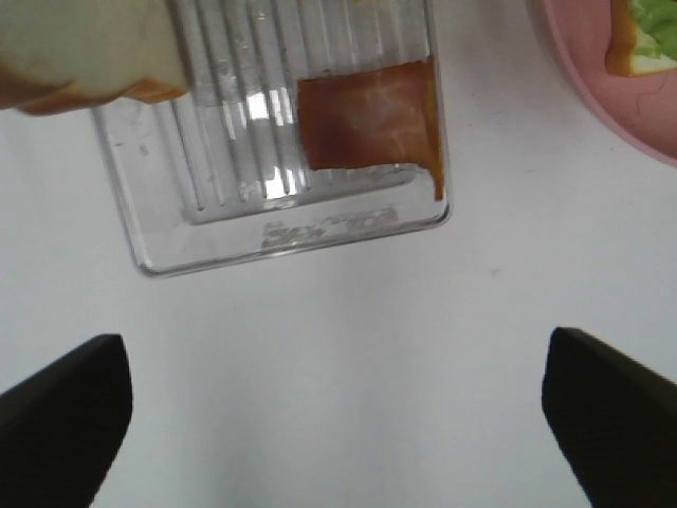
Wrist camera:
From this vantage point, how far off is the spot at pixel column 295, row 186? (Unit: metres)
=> It's roughly 0.258 m from the lens.
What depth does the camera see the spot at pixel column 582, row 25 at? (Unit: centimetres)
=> Close to 23.5 cm.
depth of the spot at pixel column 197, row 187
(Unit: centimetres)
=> The spot at pixel column 197, row 187 sits about 25.7 cm away.
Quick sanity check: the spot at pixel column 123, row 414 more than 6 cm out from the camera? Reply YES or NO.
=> YES
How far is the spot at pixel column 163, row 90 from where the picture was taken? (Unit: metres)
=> 0.219 m.
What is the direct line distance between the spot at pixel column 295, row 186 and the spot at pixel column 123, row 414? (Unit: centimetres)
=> Just about 15.7 cm.
